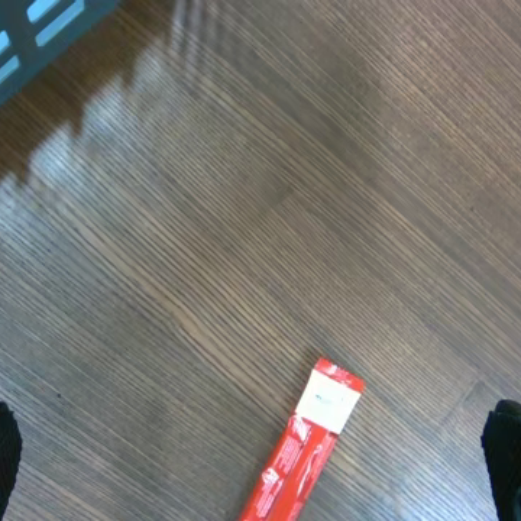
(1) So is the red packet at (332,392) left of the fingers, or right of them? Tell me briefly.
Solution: The red packet? right.
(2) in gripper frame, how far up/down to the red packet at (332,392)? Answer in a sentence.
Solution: Move the gripper 104 mm down.
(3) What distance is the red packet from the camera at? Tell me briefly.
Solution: Close to 255 mm.
